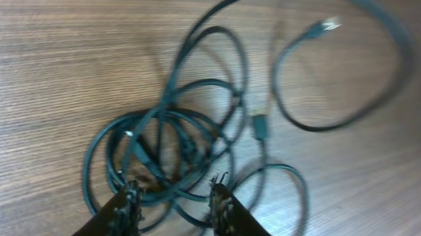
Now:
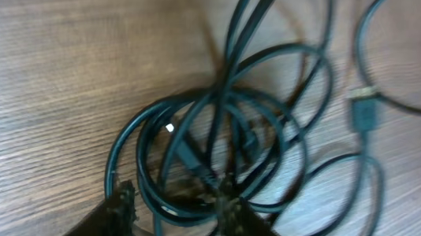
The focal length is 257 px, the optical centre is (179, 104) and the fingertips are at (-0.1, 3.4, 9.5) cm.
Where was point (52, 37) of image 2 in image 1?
[53, 72]
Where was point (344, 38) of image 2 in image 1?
[264, 78]
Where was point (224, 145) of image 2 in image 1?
[171, 152]
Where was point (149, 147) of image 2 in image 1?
[115, 149]
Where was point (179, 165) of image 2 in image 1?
[138, 165]
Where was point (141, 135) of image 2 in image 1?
[109, 141]
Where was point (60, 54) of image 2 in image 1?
[57, 83]
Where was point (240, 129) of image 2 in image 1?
[182, 140]
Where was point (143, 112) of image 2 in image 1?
[111, 124]
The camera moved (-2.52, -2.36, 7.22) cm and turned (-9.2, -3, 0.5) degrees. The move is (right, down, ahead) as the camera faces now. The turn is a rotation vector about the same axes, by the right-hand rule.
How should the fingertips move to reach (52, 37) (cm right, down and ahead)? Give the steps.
In image 1: (53, 72)
Lens distortion: small
With the camera's turn undone = (53, 72) rotated by (9.2, 3, -0.5) degrees = (65, 31)
Shift in x = 65 - 52 = 13 px
Pixels from centre = 65 - 179 = -114 px
Depth = (focal length * move right - pixels from centre * move ahead) / shift = (257 * (-2.52) - (-114) * 7.22) / 13 = (-647.64 - (-823.08)) / 13 = 175.44 / 13 = 13.5 cm
Right of the camera = (x - centre x) * depth / focal length = (52 - 179) * 13.5 / 257 = -6.7 cm
Down from the camera = (y - centre y) * depth / focal length = (37 - 104) * 13.5 / 257 = -3.5 cm
Offset = (right, down, depth) - fingertips = (-6.7, -3.5, 13.5) - (-0.1, 3.4, 9.5) = (-6.6, -6.9, 4.0) cm
Between the fingers? no
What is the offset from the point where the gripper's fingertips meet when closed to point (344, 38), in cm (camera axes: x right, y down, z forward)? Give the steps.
In image 1: (264, 78)
Lens distortion: small
With the camera's turn undone = (264, 78) rotated by (9.2, 3, -0.5) degrees = (282, 33)
Shift in x = 282 - 344 = -62 px
Pixels from centre = 282 - 179 = 103 px
Depth = (focal length * move right - pixels from centre * move ahead) / shift = (257 * (-2.52) - 103 * 7.22) / (-62) = (-647.64 - 743.66) / (-62) = -1391.3 / (-62) = 22.4 cm
Right of the camera ≈ 14.6 cm
Down from the camera ≈ -5.8 cm
Offset = (right, down, depth) - fingertips = (14.6, -5.8, 22.4) - (-0.1, 3.4, 9.5) = (14.7, -9.2, 12.9) cm
Between the fingers? no
